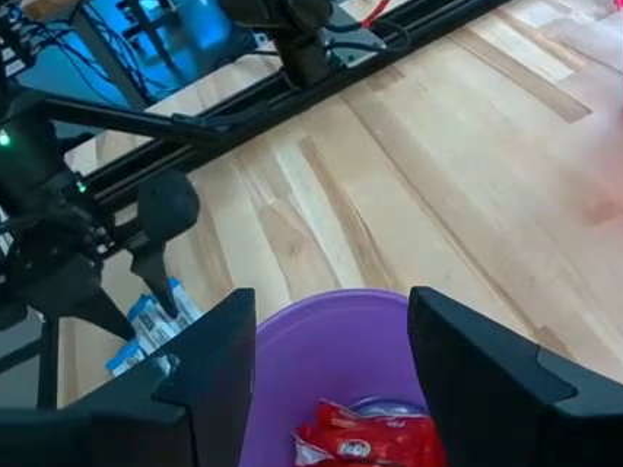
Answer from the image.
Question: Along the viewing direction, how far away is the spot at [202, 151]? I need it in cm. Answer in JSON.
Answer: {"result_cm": 54.5}

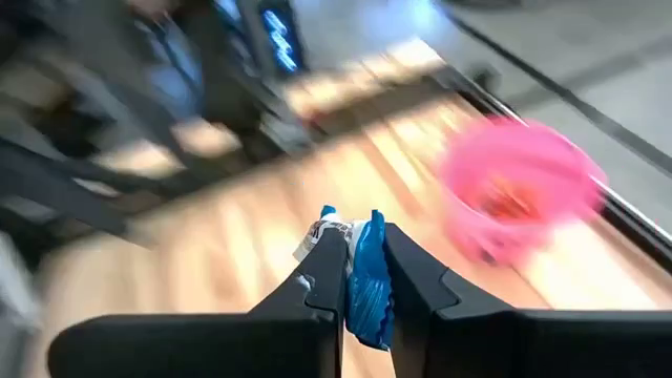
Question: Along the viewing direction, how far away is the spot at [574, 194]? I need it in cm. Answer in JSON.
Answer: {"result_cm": 33.8}

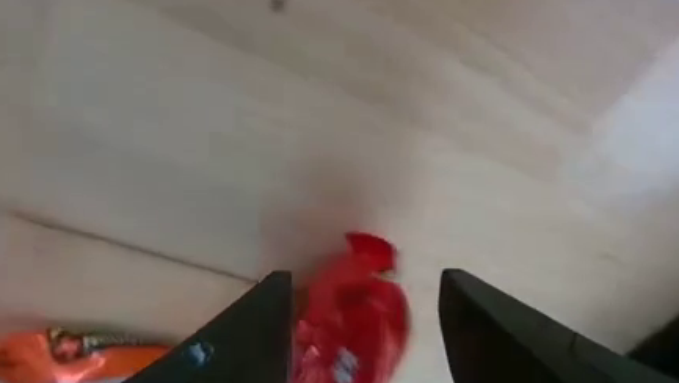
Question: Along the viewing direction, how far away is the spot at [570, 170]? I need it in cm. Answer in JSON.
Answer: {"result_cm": 11.8}

